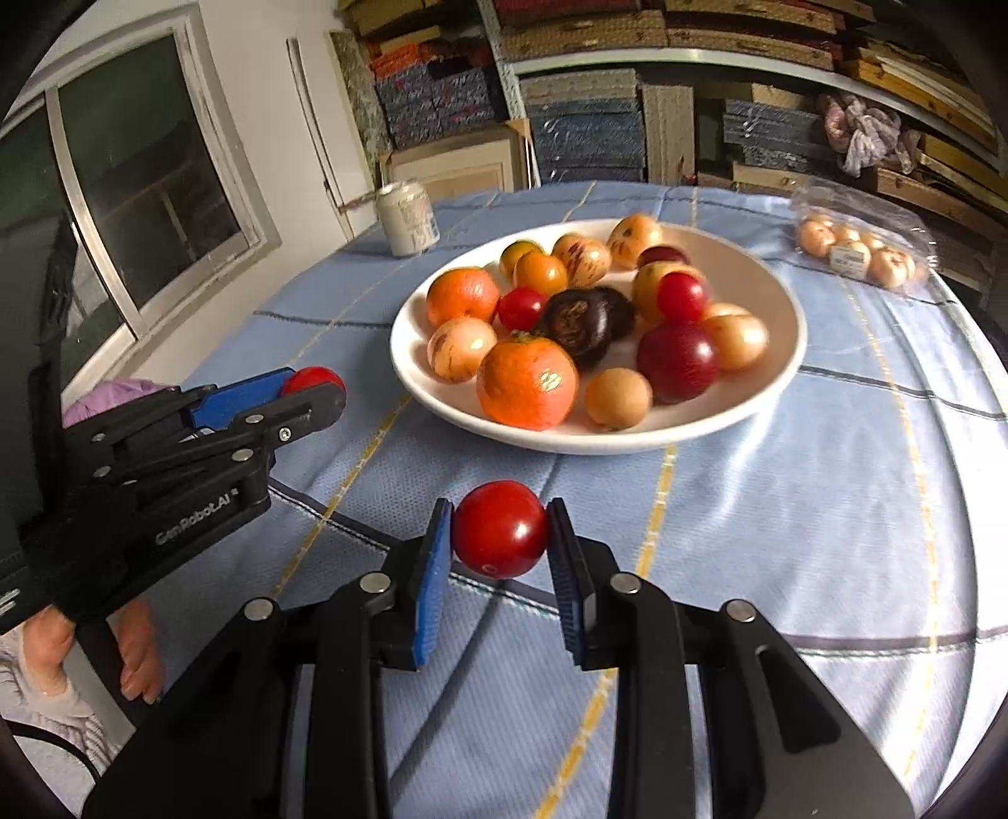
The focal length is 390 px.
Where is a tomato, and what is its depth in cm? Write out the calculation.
Location: (498, 524)
Endpoints: (499, 481), (499, 578)
Span in pixels = 578 − 481 = 97 px
True span ≈ 2.9 cm
Depth = focal length × true span ÷ span in pixels = 390 × 2.9 ÷ 97 = 11.7 cm
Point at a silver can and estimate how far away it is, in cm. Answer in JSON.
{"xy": [404, 203], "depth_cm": 39.3}
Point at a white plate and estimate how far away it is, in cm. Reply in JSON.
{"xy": [740, 280], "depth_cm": 22.4}
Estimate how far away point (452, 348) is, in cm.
20.7
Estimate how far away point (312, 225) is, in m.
1.23
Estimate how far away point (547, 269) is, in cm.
24.5
